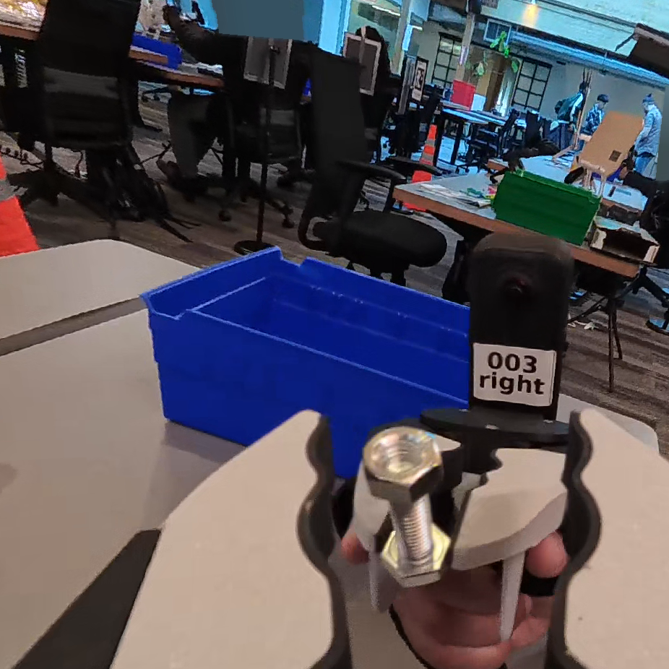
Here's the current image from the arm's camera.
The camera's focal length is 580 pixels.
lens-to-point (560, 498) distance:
167 millimeters
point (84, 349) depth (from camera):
592 millimeters
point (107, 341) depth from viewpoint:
617 millimeters
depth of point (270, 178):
5361 millimeters
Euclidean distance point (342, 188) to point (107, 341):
1866 millimeters
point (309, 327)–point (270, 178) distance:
4890 millimeters
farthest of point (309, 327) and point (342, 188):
point (342, 188)
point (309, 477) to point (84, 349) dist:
534 millimeters
